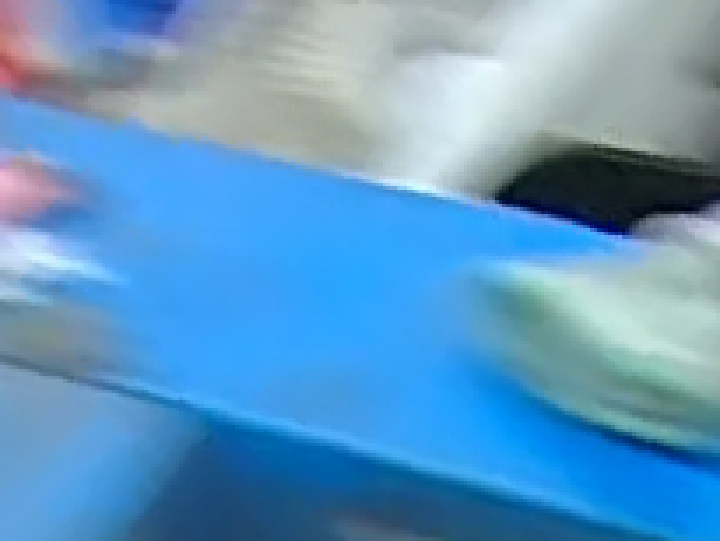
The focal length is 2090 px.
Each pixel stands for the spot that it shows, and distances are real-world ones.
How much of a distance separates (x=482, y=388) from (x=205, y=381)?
57mm

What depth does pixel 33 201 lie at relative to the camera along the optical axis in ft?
1.555

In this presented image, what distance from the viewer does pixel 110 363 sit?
438 mm

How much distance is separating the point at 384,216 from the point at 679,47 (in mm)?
284

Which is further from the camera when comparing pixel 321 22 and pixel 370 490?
pixel 321 22

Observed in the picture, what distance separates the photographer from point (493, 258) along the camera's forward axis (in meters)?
0.437

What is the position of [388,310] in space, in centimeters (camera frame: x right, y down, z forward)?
(0.6, 0.8, 43.7)

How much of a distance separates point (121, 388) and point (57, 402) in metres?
0.013

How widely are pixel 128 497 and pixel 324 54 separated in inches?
19.47

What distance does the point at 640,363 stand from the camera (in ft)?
1.382

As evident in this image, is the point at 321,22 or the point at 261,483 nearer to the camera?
the point at 261,483

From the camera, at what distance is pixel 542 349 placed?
42.5 centimetres

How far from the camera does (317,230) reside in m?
0.456

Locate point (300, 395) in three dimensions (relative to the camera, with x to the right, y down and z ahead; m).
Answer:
(-0.012, 0.025, 0.422)

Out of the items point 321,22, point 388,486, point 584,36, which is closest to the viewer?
point 388,486

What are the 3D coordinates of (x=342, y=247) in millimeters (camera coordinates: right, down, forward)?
(-4, -5, 450)

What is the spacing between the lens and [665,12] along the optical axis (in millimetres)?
703

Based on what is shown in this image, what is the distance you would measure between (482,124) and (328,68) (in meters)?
0.232

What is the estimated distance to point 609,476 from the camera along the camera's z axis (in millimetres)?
411

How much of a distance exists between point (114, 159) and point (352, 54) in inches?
14.62

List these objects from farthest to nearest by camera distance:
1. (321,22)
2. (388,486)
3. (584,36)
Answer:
(321,22), (584,36), (388,486)

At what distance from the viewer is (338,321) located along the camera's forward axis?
17.16 inches

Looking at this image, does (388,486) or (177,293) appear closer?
(388,486)
